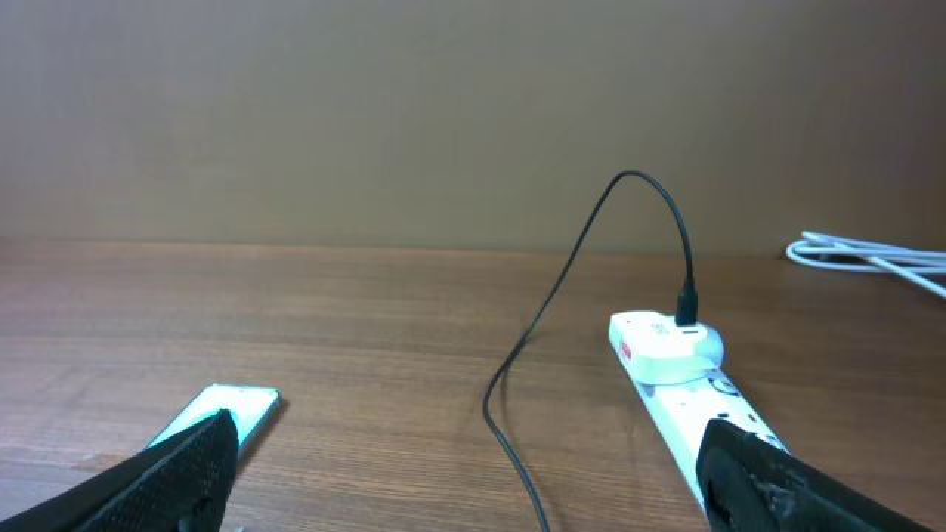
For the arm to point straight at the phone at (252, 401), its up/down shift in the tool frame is 17.8cm down.
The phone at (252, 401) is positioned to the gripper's left.
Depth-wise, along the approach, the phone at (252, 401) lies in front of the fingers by 21.8cm.
